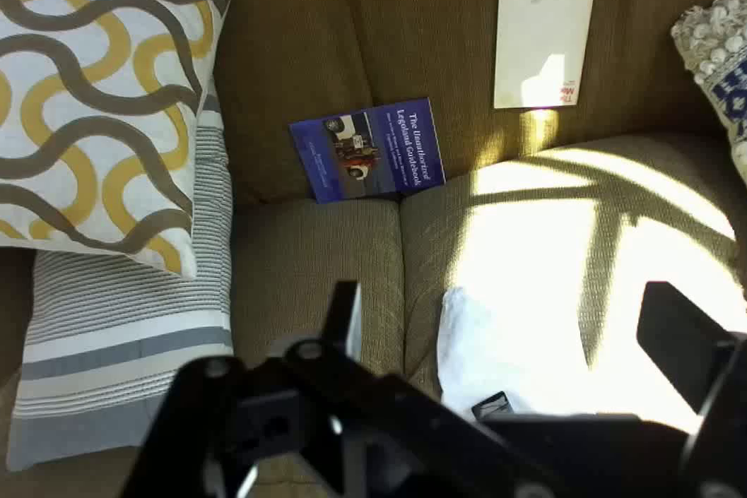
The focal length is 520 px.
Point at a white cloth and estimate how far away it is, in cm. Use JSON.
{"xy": [509, 352], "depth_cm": 64.1}
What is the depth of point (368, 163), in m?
0.86
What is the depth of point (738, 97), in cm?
63.4
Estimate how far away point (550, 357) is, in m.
0.63
